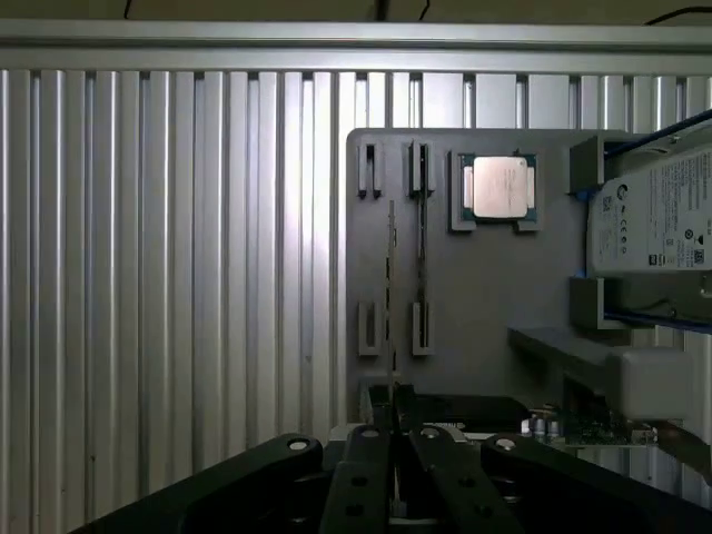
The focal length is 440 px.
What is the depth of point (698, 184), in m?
0.213
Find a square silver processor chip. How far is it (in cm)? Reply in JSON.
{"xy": [497, 184], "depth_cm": 30.2}
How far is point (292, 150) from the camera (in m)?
0.322
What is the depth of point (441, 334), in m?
0.314
